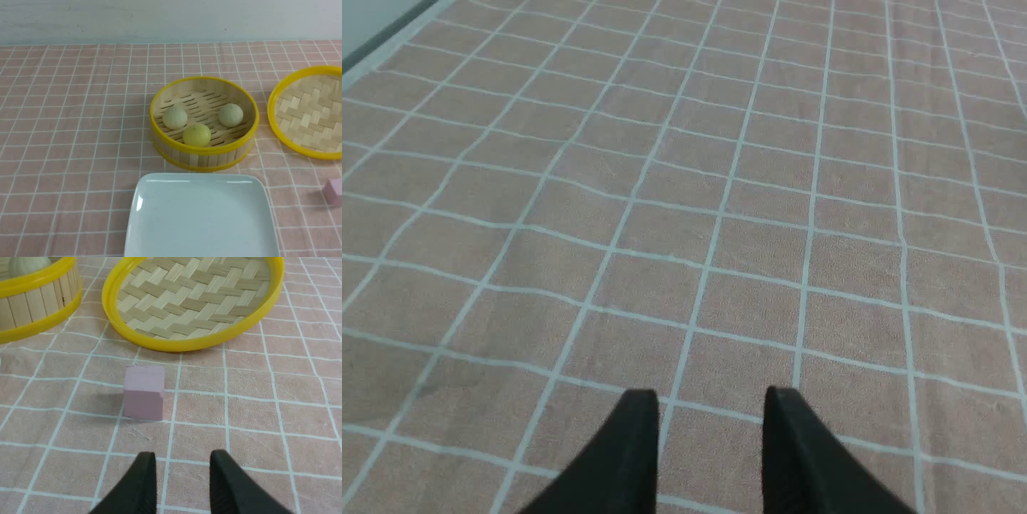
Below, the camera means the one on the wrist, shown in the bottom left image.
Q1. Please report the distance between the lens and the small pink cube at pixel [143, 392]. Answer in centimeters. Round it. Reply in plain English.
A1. The camera is 26 cm from the small pink cube at pixel [143, 392].

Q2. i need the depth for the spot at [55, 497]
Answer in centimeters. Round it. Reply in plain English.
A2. Approximately 23 cm.

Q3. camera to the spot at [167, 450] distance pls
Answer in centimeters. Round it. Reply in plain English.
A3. About 26 cm from the camera.

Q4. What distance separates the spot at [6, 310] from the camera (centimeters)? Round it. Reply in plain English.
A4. It's about 34 cm away.

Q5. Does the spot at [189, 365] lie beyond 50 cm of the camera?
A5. no

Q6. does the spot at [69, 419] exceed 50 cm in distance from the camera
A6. no

